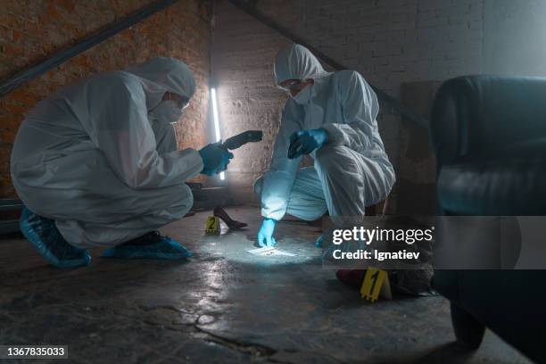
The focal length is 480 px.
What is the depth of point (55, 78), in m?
2.828
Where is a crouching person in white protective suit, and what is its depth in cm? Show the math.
Position in the image: (109, 166)
Edges: (41, 253), (186, 66)
Size in pixels = sqrt((186 - 41)**2 + (253 - 66)**2) = 237 px
Real size ~ 88.0 cm
Depth = focal length * real size / size in pixels = 480 * 88.0 / 237 = 178.2 cm
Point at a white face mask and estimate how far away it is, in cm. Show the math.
Position in the image: (167, 111)
Edges: (150, 111), (182, 112)
Size in pixels = sqrt((182 - 150)**2 + (112 - 111)**2) = 32 px
Real size ~ 13.5 cm
Depth = focal length * real size / size in pixels = 480 * 13.5 / 32 = 202.5 cm
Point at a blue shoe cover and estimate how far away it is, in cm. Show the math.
Position in the image: (150, 250)
Edges: (103, 252), (187, 250)
Size in pixels = sqrt((187 - 103)**2 + (252 - 250)**2) = 84 px
Real size ~ 34.7 cm
Depth = focal length * real size / size in pixels = 480 * 34.7 / 84 = 198.3 cm
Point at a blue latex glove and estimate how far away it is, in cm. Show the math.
Position in the image: (306, 142)
Edges: (288, 150), (327, 132)
Size in pixels = sqrt((327 - 288)**2 + (150 - 132)**2) = 43 px
Real size ~ 17.2 cm
Depth = focal length * real size / size in pixels = 480 * 17.2 / 43 = 192.0 cm
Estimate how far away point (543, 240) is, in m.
0.909
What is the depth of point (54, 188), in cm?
172.6
